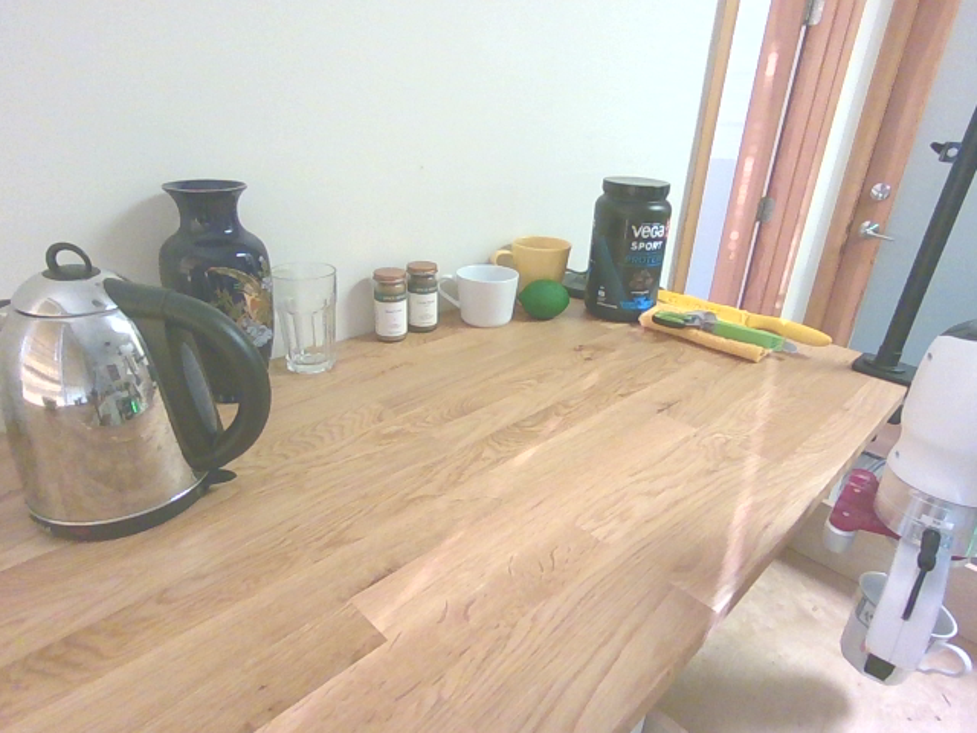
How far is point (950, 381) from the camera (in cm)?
42.1
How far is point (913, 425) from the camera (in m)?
0.451
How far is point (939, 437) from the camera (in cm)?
43.2
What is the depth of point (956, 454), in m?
0.426
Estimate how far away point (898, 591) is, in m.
0.435
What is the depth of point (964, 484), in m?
0.432
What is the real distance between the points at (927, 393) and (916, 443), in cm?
4.1
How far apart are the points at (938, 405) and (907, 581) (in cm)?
13.2
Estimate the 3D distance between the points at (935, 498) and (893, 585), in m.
0.074
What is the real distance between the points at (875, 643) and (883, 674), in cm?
14.2
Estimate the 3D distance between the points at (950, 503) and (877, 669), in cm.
20.9
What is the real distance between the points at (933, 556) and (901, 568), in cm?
2.3
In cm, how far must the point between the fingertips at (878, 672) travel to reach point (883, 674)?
1.3
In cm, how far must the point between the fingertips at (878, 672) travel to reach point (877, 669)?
1.5
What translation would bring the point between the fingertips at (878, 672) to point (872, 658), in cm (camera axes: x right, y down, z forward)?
-1.4, -1.9, -1.2
